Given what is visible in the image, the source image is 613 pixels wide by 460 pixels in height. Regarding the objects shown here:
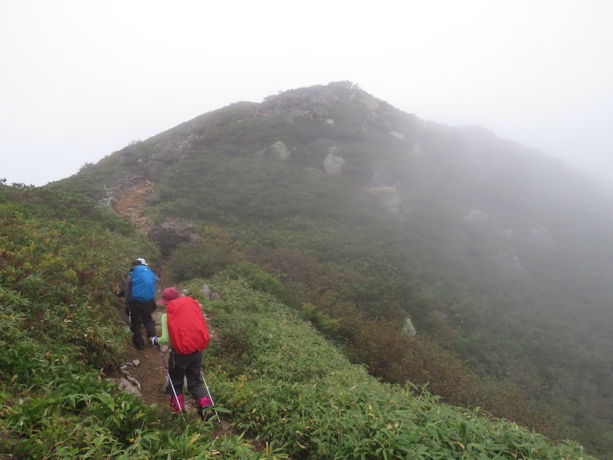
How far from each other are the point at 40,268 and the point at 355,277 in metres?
10.6

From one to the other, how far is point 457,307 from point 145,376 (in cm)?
1356

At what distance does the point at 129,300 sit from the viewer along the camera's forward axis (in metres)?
6.75

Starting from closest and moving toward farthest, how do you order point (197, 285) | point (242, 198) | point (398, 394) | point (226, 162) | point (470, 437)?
1. point (470, 437)
2. point (398, 394)
3. point (197, 285)
4. point (242, 198)
5. point (226, 162)

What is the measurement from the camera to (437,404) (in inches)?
228

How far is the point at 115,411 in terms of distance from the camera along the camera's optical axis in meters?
3.68

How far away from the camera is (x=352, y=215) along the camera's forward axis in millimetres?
21141

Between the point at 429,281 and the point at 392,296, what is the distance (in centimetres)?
421

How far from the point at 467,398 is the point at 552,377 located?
7.08 m

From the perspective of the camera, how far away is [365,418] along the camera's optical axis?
13.9 feet

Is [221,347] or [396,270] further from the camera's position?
[396,270]

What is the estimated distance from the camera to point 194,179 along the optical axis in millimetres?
22188

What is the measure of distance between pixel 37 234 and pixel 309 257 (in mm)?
9692

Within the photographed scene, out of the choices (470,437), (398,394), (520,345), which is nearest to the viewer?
(470,437)

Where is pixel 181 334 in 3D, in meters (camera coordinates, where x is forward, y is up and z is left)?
(4.68, -1.42, 1.69)

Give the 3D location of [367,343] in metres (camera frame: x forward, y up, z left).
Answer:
(9.62, -3.15, -1.70)

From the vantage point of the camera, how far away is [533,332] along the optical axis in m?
15.1

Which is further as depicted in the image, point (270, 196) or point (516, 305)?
point (270, 196)

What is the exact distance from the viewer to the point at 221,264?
492 inches

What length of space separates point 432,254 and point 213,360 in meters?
16.1

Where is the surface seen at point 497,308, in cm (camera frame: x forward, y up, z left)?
(1667, -379, -923)

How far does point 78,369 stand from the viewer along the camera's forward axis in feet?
14.9
